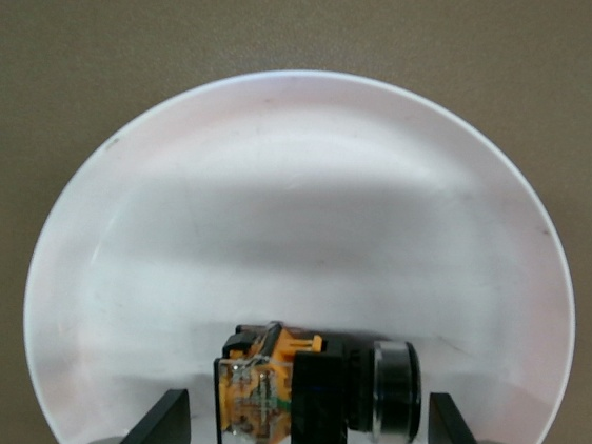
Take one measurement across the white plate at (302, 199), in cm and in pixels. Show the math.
Real size ≈ 17.5 cm
Edge pixels: (27, 288), (570, 288)
Apparent size = 570 - 27 = 543 px
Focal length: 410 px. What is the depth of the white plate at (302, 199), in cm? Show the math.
Distance = focal length × real size / apparent size = 410 × 17.5 / 543 = 13.2 cm
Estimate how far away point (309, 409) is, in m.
0.131
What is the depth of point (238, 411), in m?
0.132
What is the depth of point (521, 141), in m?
0.144
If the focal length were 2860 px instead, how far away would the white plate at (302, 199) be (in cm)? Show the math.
Distance = focal length × real size / apparent size = 2860 × 17.5 / 543 = 92.2 cm
